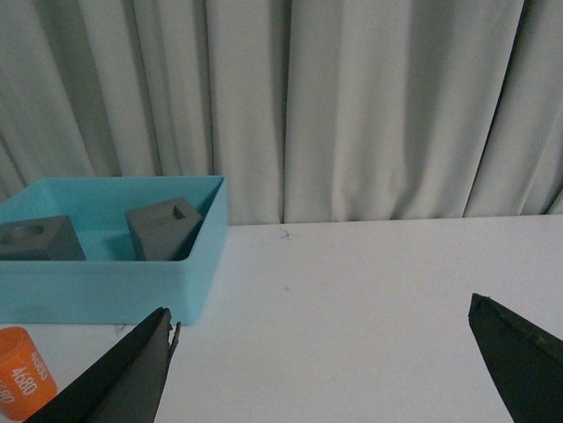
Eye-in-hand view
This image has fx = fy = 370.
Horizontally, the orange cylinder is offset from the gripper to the left.
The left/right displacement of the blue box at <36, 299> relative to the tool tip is 292 mm left.
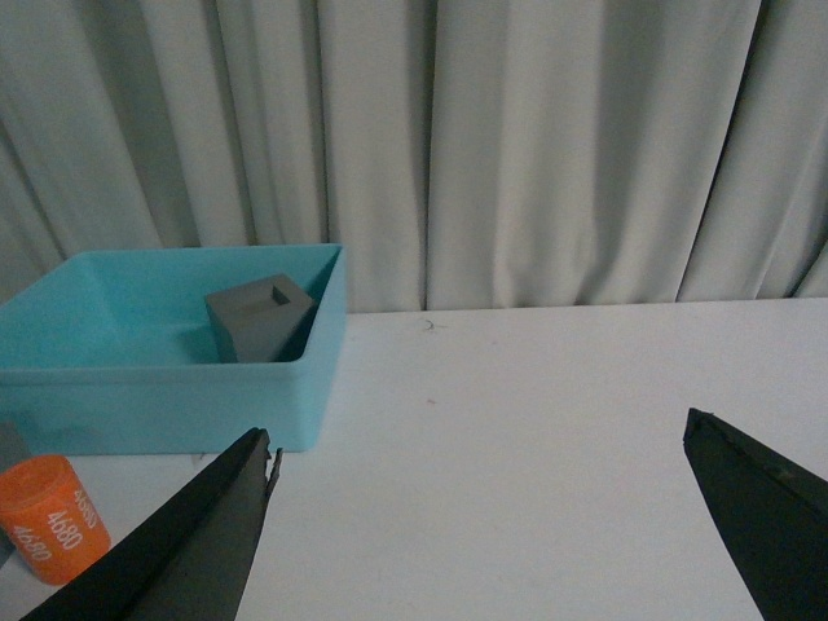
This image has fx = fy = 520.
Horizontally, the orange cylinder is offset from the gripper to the left.
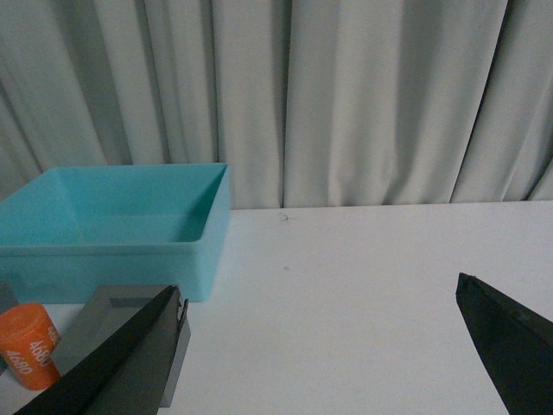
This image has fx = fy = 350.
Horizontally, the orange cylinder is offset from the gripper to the left.
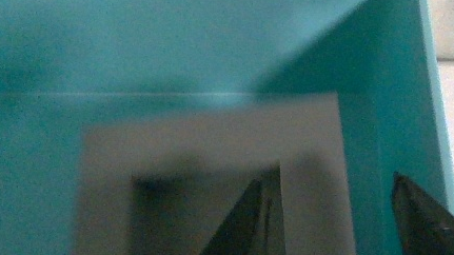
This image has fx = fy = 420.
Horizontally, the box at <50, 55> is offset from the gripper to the left.
